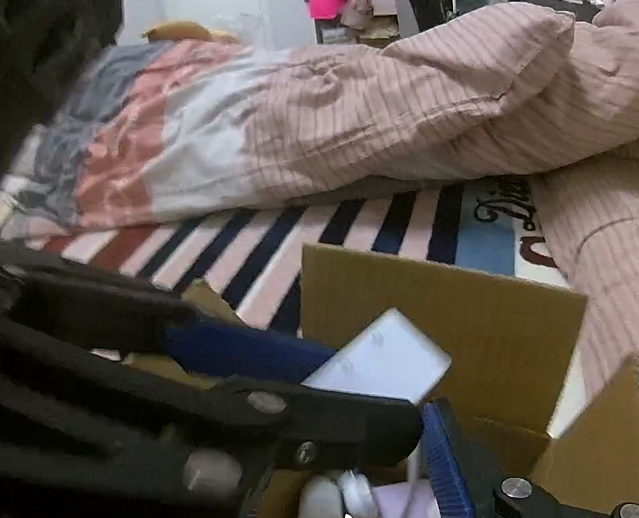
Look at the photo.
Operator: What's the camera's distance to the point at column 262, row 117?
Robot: 50.8 centimeters
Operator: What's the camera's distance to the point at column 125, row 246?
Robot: 53.7 centimeters
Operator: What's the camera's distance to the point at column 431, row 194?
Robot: 54.5 centimeters
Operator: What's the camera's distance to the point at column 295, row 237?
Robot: 50.1 centimeters
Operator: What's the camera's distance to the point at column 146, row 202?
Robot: 55.5 centimeters
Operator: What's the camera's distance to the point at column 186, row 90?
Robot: 57.6 centimeters
